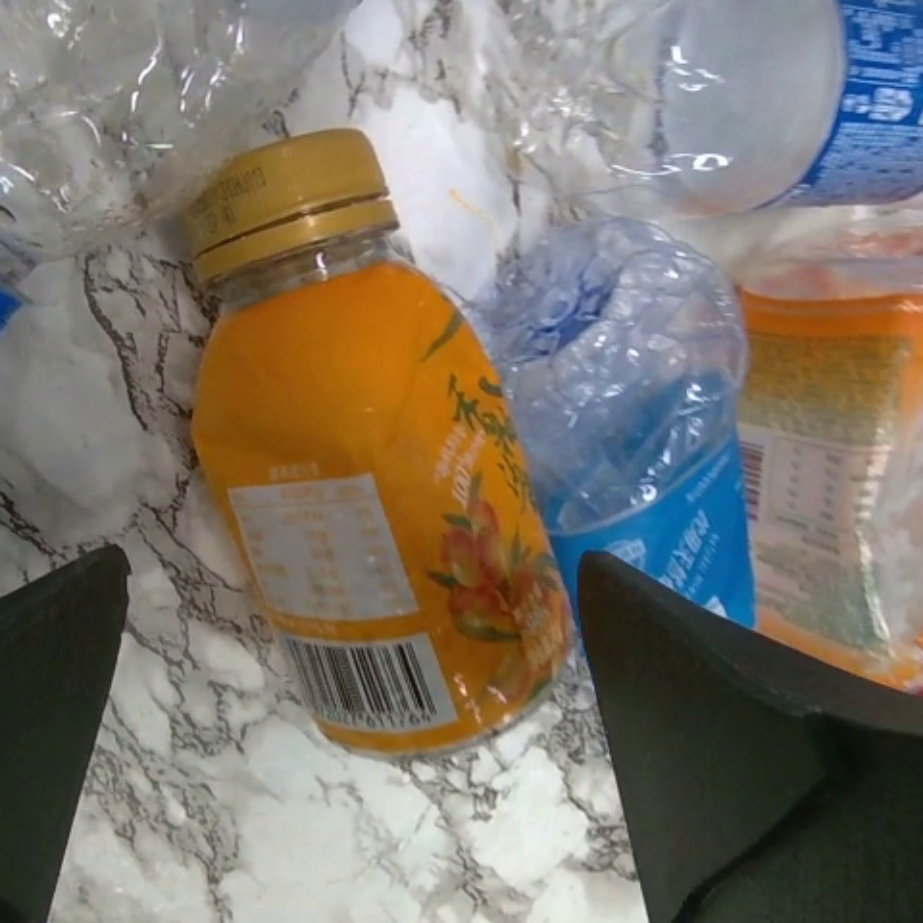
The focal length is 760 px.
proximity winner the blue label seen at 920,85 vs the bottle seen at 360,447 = The bottle.
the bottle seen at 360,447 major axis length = 112 mm.
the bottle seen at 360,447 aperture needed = 61 mm.
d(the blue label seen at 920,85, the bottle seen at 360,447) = 180 mm.
